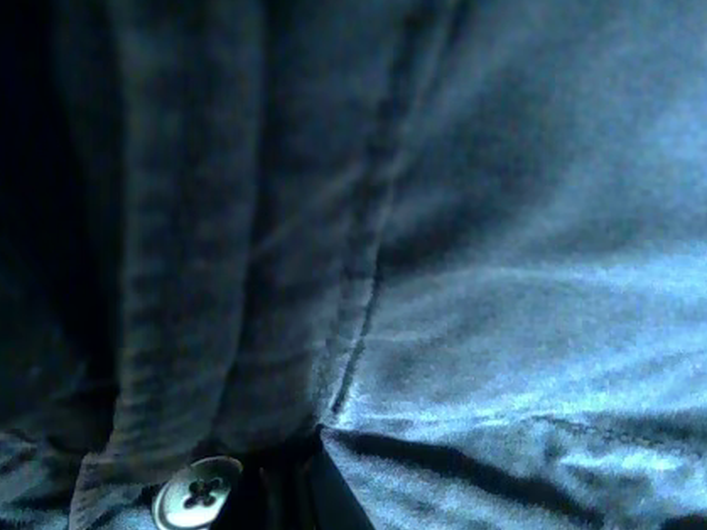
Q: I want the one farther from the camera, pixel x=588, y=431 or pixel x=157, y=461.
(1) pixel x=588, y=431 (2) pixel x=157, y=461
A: (1)
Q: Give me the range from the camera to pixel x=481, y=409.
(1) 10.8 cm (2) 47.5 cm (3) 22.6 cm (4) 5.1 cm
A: (1)
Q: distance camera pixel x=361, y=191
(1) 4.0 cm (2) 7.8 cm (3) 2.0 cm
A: (2)
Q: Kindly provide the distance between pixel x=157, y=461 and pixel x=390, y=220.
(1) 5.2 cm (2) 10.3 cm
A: (1)
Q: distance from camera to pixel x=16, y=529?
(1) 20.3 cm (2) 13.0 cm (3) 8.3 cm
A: (3)
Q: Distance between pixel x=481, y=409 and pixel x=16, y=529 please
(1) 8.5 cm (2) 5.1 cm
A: (1)
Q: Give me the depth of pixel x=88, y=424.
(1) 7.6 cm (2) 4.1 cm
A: (1)
